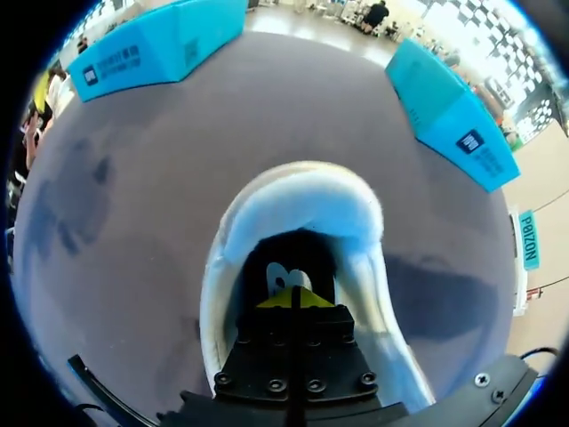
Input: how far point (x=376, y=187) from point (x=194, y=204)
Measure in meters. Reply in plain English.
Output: ~0.193 m
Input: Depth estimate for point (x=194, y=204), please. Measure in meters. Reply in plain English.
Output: Maybe 0.150 m.
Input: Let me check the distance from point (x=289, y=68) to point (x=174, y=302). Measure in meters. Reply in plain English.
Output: Roughly 0.368 m in a straight line.
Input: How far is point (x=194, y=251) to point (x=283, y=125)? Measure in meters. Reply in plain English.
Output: I'd say 0.164 m.
